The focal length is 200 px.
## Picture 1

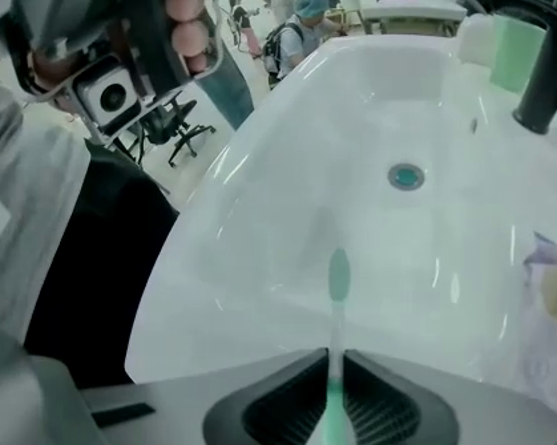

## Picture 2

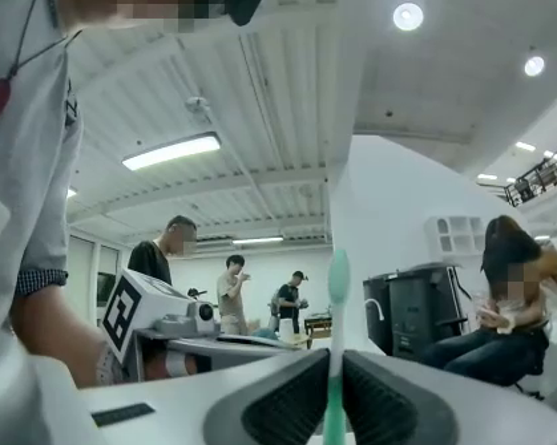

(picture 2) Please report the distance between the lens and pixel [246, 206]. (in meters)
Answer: 3.971
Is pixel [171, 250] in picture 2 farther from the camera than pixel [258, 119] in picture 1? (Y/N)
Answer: Y
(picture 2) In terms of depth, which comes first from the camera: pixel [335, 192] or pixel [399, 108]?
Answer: pixel [335, 192]
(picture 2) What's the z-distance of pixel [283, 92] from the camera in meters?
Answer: 1.730
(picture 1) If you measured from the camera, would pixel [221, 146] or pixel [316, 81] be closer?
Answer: pixel [316, 81]
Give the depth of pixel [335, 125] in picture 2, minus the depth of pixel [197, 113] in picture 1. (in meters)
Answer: -0.974
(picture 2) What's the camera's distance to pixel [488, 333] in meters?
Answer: 0.551
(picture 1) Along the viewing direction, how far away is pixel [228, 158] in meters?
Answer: 0.253
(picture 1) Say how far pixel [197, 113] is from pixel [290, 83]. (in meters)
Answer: 2.942
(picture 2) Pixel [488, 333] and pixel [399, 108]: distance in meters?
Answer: 5.987
